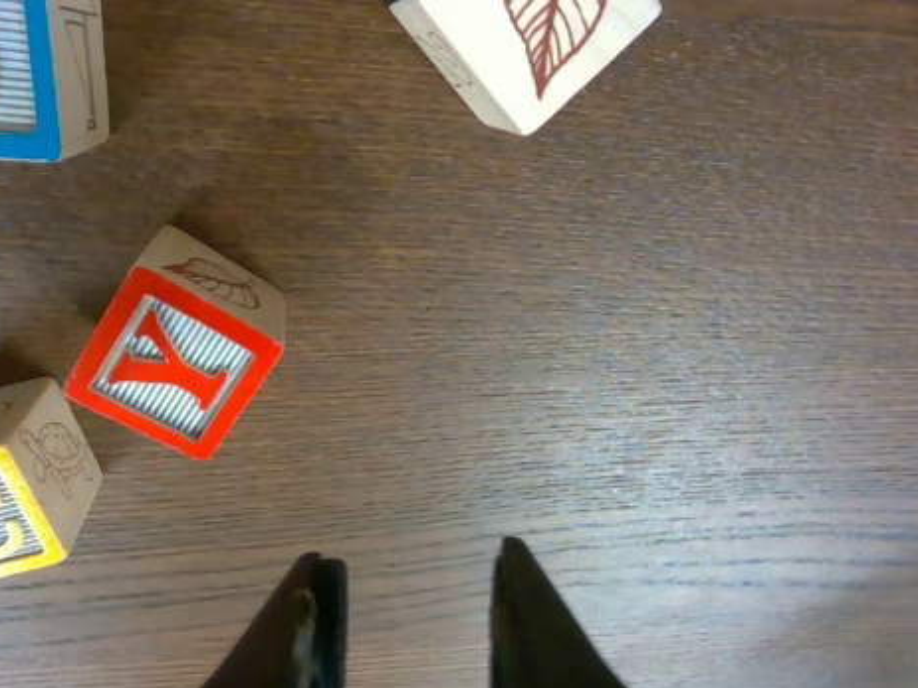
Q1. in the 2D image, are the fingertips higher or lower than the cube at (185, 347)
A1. Lower.

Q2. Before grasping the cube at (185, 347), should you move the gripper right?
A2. No.

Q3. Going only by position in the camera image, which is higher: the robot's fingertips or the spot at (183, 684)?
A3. The robot's fingertips.

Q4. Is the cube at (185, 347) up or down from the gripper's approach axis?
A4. Up.

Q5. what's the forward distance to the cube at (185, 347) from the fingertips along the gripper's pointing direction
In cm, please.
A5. 3.6 cm.

